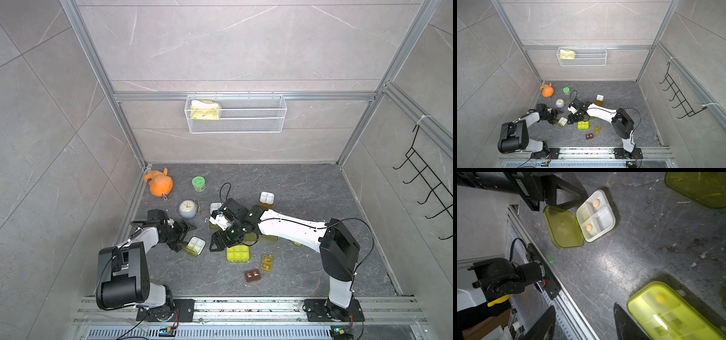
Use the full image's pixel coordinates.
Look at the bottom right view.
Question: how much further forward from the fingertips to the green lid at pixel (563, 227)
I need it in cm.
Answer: The green lid at pixel (563, 227) is 11.1 cm ahead.

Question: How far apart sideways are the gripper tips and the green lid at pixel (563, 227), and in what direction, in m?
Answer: Should be 0.044 m to the left.

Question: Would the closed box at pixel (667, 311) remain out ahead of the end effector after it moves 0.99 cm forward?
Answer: yes

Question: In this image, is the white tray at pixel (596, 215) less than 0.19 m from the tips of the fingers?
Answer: yes

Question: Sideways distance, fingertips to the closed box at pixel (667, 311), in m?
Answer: Around 0.109 m to the right.

